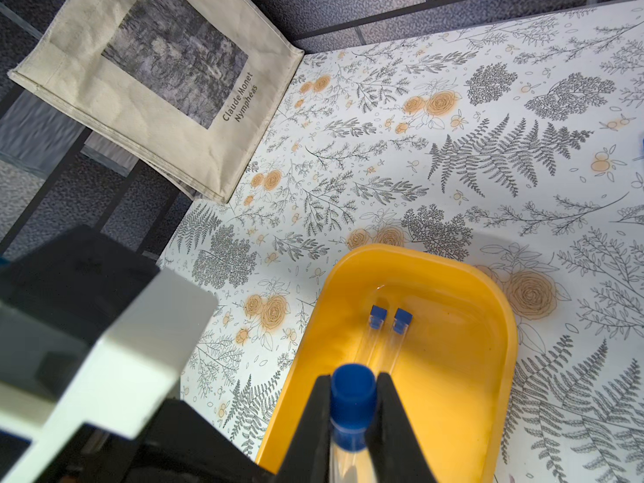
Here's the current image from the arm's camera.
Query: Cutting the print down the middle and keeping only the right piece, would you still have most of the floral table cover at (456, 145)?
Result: Yes
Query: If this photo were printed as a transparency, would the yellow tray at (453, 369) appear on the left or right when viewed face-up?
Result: Right
